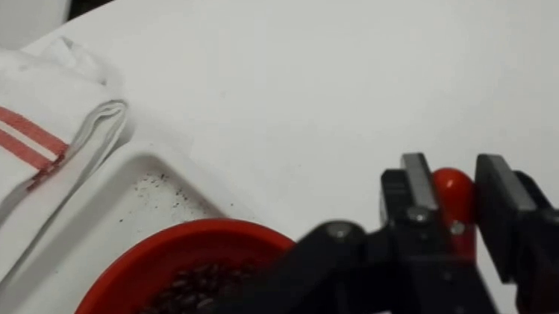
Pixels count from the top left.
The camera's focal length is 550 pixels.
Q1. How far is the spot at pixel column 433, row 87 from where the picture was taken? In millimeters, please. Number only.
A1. 392

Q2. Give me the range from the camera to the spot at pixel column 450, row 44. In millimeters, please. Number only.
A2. 403

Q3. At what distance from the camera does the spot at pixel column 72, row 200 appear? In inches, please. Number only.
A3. 15.2

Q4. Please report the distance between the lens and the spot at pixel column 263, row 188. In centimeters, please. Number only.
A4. 39.6

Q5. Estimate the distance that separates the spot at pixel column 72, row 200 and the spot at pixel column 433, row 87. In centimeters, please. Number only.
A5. 26.1

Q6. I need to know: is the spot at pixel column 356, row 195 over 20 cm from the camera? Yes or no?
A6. yes

